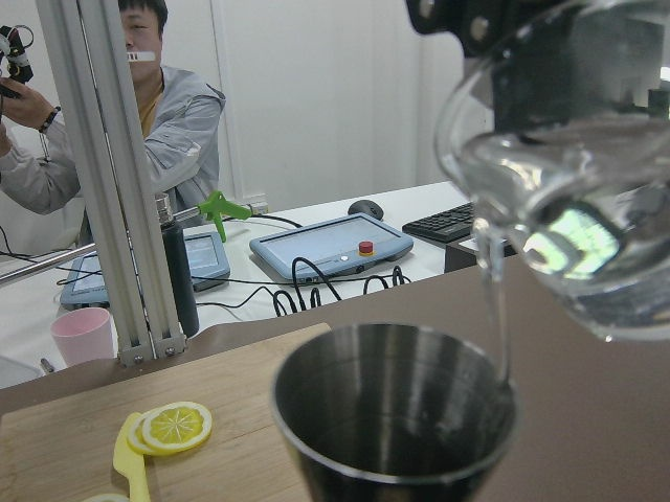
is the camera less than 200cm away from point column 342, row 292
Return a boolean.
true
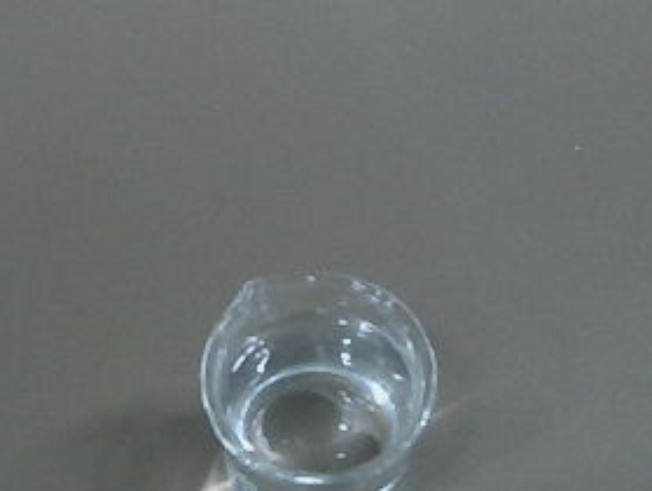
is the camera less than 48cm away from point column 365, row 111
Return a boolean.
true
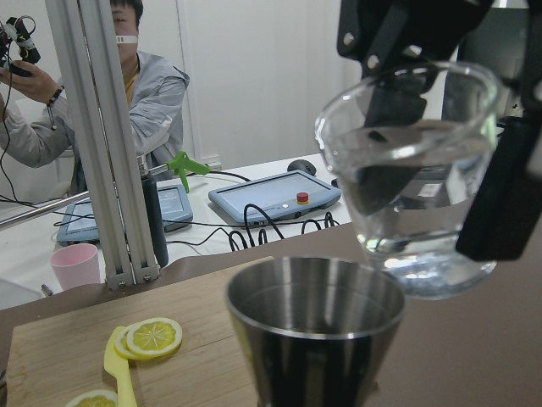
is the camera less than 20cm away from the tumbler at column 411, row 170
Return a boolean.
true
